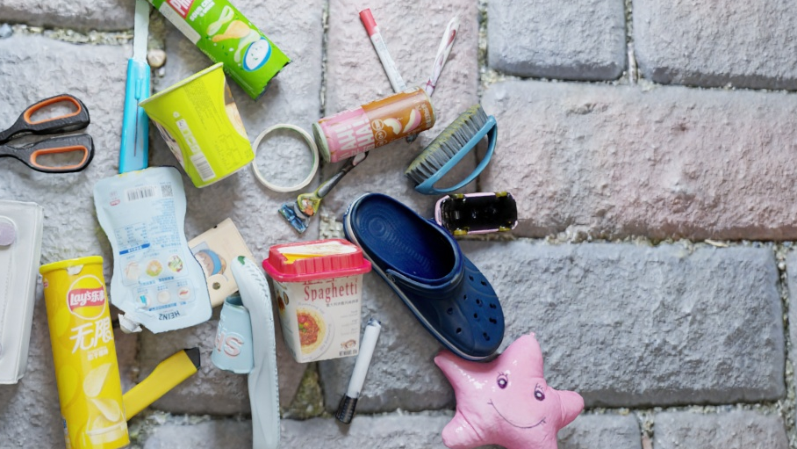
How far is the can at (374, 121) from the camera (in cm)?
100.9
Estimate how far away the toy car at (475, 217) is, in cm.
104.2
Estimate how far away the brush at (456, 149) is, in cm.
103.6
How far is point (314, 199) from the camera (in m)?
1.004
